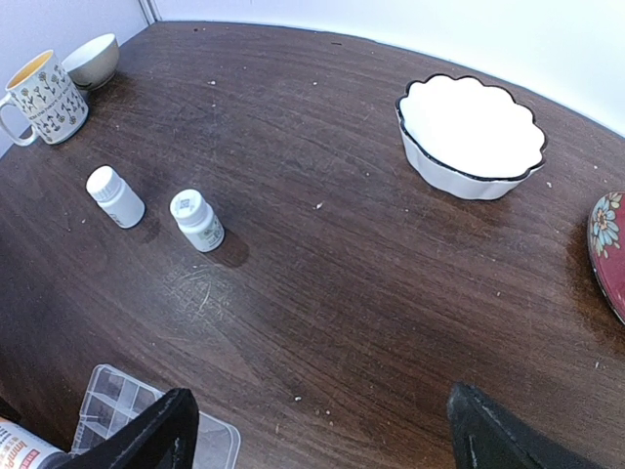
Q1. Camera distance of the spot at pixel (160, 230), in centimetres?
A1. Roughly 27.7 centimetres from the viewpoint.

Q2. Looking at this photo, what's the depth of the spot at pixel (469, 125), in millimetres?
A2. The camera is 290 millimetres from the spot at pixel (469, 125).

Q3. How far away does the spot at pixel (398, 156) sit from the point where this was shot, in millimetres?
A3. Maybe 296 millimetres.

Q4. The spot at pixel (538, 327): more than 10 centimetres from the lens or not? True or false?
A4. true

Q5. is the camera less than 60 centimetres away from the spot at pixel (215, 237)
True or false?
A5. true

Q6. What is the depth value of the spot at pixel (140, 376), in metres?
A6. The depth is 0.210 metres.

